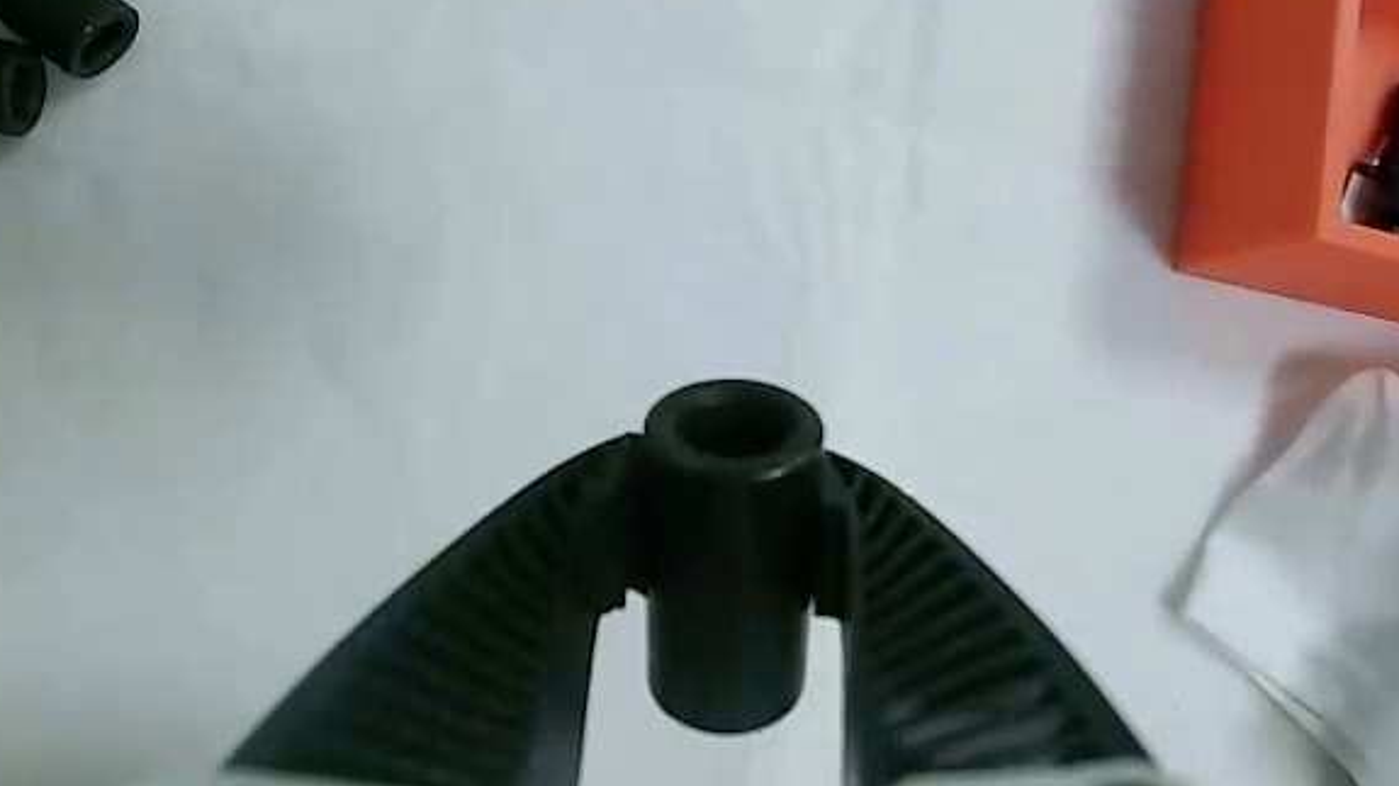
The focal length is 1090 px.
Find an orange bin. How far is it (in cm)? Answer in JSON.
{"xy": [1327, 54], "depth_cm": 23.6}
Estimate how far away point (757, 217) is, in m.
0.250
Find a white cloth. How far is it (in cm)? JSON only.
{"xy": [1375, 541], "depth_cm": 26.1}
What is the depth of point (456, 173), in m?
0.236
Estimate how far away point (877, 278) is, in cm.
25.5
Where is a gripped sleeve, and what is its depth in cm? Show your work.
Position in the image: (733, 577)
Endpoints: (729, 380), (729, 733)
Size in the image = 733 − 380 = 353 px
True size ≈ 4.3 cm
Depth = focal length × true size ÷ size in the image = 1090 × 4.3 ÷ 353 = 13.3 cm
